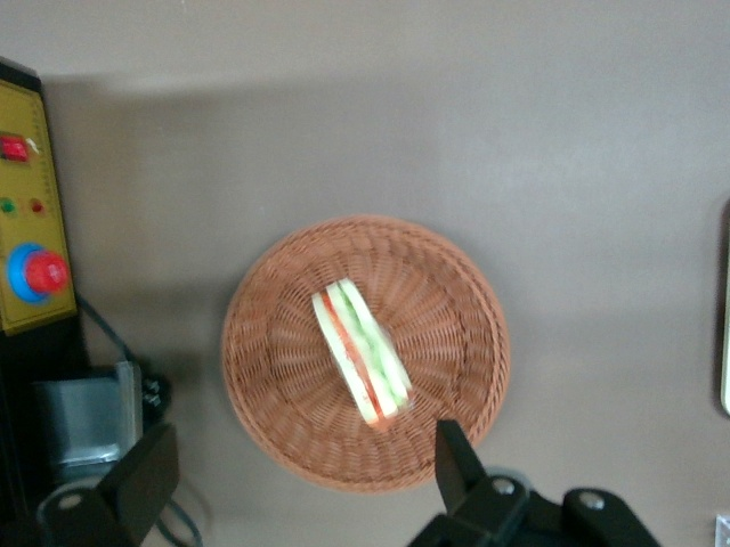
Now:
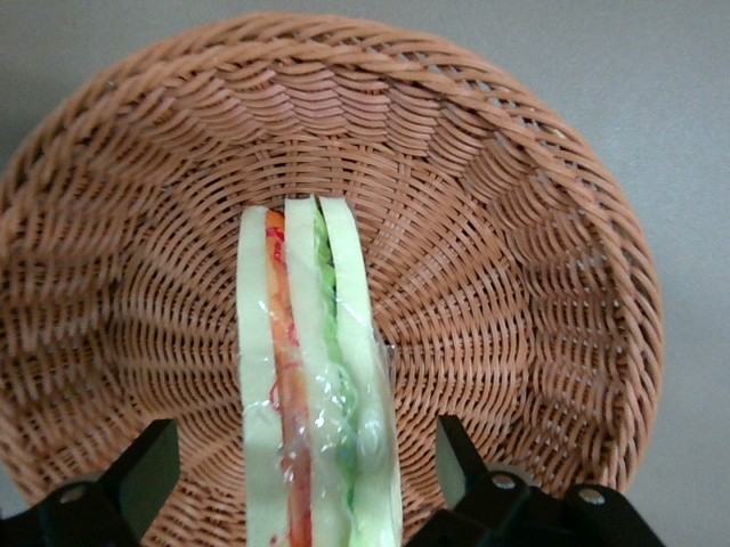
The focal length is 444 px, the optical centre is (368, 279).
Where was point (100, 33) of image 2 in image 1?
[231, 251]
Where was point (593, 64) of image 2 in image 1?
[425, 184]
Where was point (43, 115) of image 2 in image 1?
[218, 291]
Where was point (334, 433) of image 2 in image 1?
[371, 358]
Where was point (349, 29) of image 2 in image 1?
[325, 223]
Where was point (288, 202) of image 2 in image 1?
[326, 287]
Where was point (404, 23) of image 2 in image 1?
[344, 200]
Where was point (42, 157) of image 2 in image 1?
[238, 305]
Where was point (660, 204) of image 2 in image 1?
[483, 225]
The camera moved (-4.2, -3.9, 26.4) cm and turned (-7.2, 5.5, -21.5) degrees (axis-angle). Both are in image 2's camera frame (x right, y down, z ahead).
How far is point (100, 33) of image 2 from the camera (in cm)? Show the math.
Match in image 1: (231, 251)
Lens distortion: small
Without the rotation = (231, 251) rotated by (7.2, -5.5, 21.5) degrees = (212, 134)
Disparity in x = 212 - 100 = 112 px
Pixels from centre = 212 - 368 = -156 px
Depth = (focal length * move right - pixels from centre * move ahead) / disparity = (444 * (-4.2) - (-156) * 26.4) / 112 = (-1864.8 - (-4118.4)) / 112 = 2253.6 / 112 = 20.1 cm
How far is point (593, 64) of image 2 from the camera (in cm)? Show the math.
Match in image 1: (425, 184)
Lens distortion: small
Without the rotation = (425, 184) rotated by (7.2, -5.5, 21.5) degrees = (426, 147)
Disparity in x = 426 - 593 = -167 px
Pixels from centre = 426 - 368 = 58 px
Depth = (focal length * move right - pixels from centre * move ahead) / disparity = (444 * (-4.2) - 58 * 26.4) / (-167) = (-1864.8 - 1531.2) / (-167) = -3396 / (-167) = 20.3 cm
